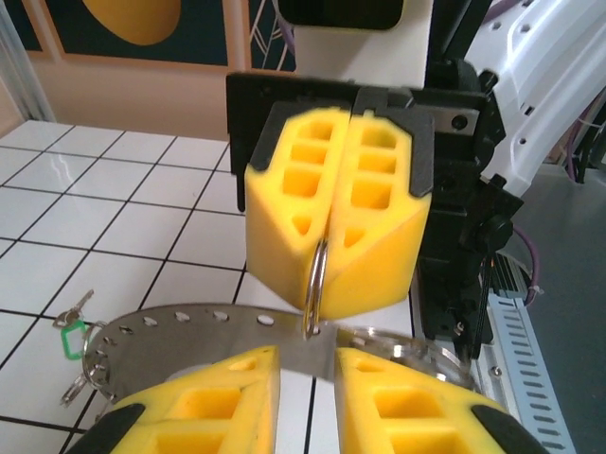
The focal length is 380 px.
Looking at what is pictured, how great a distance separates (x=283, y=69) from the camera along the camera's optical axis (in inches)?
25.46

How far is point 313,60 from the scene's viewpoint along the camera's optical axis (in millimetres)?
143

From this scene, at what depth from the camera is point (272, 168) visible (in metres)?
0.102

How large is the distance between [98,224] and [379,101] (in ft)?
1.602

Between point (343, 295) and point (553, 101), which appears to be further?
point (553, 101)

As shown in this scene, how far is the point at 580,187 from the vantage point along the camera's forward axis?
61.4 centimetres

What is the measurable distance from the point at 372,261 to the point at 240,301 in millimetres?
353

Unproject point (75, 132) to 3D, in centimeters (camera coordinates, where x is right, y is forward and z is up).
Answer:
(-41.4, 68.1, 17.7)

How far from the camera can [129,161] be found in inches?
24.43

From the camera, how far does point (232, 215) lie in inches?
20.88

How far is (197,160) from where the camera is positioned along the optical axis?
2.062ft

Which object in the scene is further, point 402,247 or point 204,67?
point 204,67

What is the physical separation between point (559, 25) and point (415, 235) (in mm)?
255

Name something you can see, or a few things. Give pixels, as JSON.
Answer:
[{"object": "keyring", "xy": [73, 339]}]

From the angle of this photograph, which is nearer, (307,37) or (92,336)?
(307,37)

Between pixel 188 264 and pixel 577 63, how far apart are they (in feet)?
1.424

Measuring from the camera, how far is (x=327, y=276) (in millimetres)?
84

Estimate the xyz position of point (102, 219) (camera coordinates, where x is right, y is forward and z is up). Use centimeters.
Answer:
(-27.3, 51.3, 1.3)
